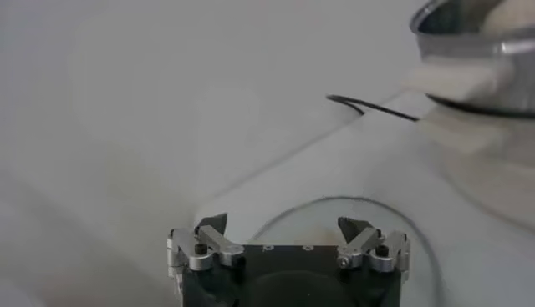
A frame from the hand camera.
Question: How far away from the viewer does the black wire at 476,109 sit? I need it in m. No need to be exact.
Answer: Around 0.24 metres

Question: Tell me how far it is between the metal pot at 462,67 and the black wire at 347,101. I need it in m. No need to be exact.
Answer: Around 0.36 metres

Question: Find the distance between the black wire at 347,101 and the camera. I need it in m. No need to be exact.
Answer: Around 0.58 metres

